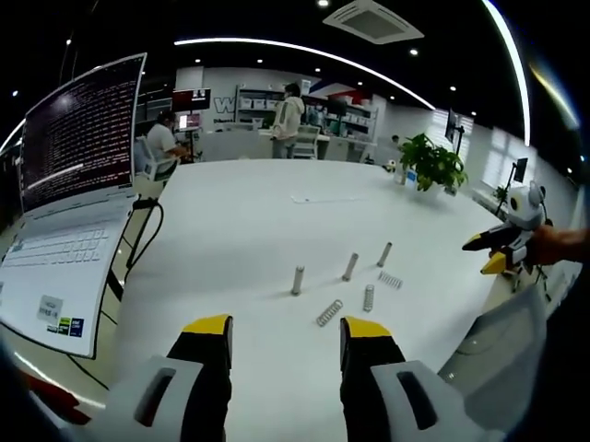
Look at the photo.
estimated depth of the pins near <350, 267> (cm):
32.8
the point at <324, 79> depth estimate (cm):
480.5
the point at <377, 171> / the pins near <350, 267> distance (cm):
113.5
distance from camera to the point at <406, 300> (cm):
30.5
sensor-to-point at <290, 309> distance (cm):
28.2
depth reading for the point at <377, 171> (cm):
122.8
depth reading for the point at <249, 143> (cm):
127.3
dist the point at <287, 362> to the point at <324, 79> (cm):
684.3
